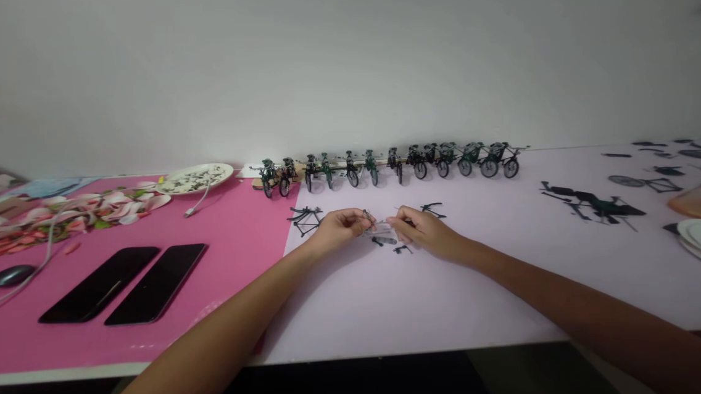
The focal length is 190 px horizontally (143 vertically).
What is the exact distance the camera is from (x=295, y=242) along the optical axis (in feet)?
1.315

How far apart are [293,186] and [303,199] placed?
0.089 metres

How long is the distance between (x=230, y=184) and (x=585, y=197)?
97.5 cm

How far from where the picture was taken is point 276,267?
290 millimetres

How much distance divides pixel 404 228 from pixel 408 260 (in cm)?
7.8

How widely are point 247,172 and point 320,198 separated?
0.332 meters

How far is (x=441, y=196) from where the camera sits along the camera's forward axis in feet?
1.637

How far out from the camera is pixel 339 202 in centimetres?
50.2

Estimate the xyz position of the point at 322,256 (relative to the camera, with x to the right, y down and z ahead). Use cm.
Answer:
(-4.3, 12.4, 31.2)

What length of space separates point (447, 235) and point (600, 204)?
0.463m

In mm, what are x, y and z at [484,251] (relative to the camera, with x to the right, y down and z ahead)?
(209, 112, 306)

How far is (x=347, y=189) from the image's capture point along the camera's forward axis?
0.553m

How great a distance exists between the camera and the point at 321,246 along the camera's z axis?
1.009 ft

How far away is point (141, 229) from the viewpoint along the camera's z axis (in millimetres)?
475

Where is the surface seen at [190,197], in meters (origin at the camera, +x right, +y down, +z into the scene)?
(-0.473, 0.000, 0.576)

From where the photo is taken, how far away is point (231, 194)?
574mm

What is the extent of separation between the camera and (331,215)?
0.353 meters
